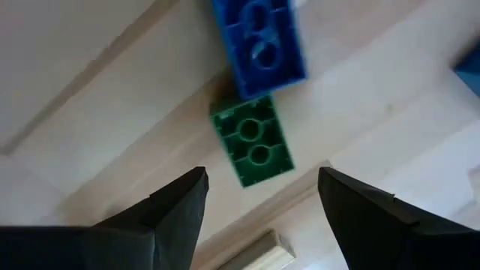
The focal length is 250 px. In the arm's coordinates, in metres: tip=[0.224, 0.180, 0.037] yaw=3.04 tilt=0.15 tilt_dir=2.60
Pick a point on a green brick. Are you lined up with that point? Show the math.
Green brick: at (251, 142)
Spot straight below the gripper: (258, 156)
Error right in the image ≈ -0.004 m
Error up in the image ≈ 0.008 m
Image right, in the arm's axes = (cos(yaw), sin(yaw)) = (cos(3.04), sin(3.04)) = (-0.995, 0.101)
Image up, in the arm's axes = (-sin(yaw), cos(yaw)) = (-0.101, -0.995)
Move = error right × image right + error up × image up = -0.004 × (-0.995, 0.101) + 0.008 × (-0.101, -0.995) = (0.003, -0.008) m
Target = tip + move = (0.224, 0.180) + (0.003, -0.008) = (0.227, 0.172) m
Distance to move = √(0.003² + (-0.008)²) = 0.009 m
Lined up (within 0.02 m)? 0.009 < 0.02, so yes
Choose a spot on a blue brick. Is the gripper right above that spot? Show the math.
Blue brick: at (258, 45)
Spot straight below the gripper: (258, 156)
Error right in the image ≈ -0.001 m
Error up in the image ≈ 0.054 m
Image right, in the arm's axes = (cos(yaw), sin(yaw)) = (cos(3.04), sin(3.04)) = (-0.995, 0.101)
Image up, in the arm's axes = (-sin(yaw), cos(yaw)) = (-0.101, -0.995)
Move = error right × image right + error up × image up = -0.001 × (-0.995, 0.101) + 0.054 × (-0.101, -0.995) = (-0.004, -0.054) m
Target = tip + move = (0.224, 0.180) + (-0.004, -0.054) = (0.220, 0.126) m
Distance to move = √((-0.004)² + (-0.054)²) = 0.054 m
Lined up (within 0.02 m)? 0.054 ≥ 0.02, so no
